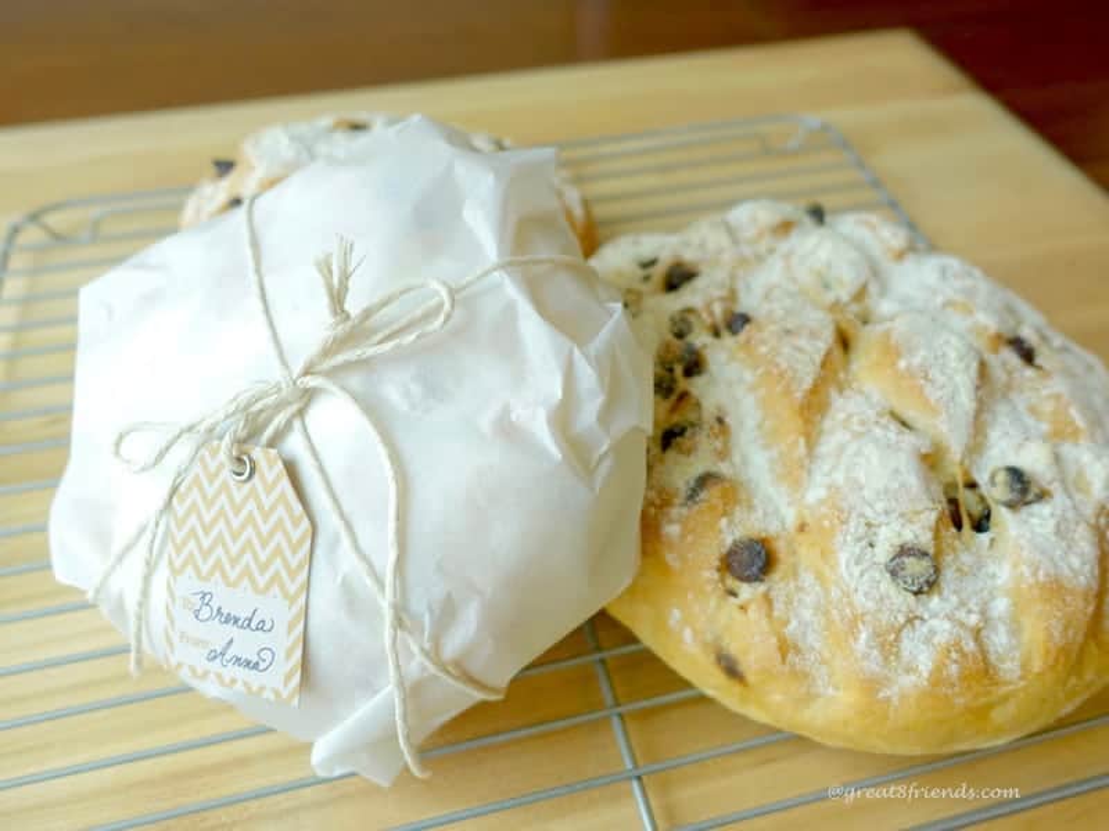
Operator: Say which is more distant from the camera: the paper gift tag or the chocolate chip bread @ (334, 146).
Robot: The chocolate chip bread.
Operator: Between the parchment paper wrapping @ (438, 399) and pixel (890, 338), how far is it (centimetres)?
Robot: 17.9 cm.
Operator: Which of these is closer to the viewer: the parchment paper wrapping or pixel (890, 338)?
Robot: The parchment paper wrapping.
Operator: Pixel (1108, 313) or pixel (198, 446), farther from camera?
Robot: Pixel (1108, 313).
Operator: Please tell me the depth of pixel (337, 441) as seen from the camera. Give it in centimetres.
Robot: 45.8 cm.
